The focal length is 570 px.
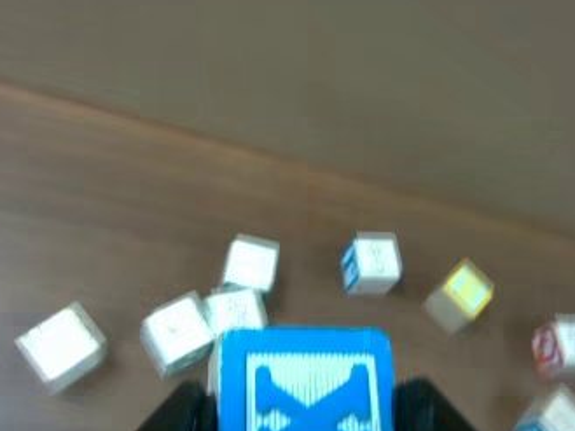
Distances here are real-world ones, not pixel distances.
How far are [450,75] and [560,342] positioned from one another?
0.20 m

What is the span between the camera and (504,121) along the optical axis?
1.264 ft

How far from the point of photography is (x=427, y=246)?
444 millimetres

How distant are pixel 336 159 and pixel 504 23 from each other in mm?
165

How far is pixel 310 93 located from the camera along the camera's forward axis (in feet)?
1.27

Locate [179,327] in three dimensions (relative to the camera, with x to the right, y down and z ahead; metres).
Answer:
(-0.062, 0.065, 0.332)

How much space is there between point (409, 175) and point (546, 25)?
160mm

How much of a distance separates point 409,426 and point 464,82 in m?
0.32

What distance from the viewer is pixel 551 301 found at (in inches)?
17.54

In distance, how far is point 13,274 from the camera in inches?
14.02

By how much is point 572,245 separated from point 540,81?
0.19 metres

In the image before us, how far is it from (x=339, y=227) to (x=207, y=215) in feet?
0.33

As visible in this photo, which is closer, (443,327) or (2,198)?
(2,198)

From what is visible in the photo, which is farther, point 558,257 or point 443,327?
point 558,257

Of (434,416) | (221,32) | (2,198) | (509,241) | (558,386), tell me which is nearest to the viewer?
(434,416)

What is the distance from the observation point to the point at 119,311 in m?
0.36

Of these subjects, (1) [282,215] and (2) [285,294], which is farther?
(1) [282,215]

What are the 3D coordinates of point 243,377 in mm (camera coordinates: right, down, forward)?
(-7, 26, 93)

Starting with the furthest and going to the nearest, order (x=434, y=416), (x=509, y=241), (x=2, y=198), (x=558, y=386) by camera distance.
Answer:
(x=509, y=241)
(x=558, y=386)
(x=2, y=198)
(x=434, y=416)

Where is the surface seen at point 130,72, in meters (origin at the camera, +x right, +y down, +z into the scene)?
(-0.108, -0.099, 0.394)

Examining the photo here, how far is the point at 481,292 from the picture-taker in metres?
0.40

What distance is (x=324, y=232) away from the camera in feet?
1.40

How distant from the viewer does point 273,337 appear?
97 mm
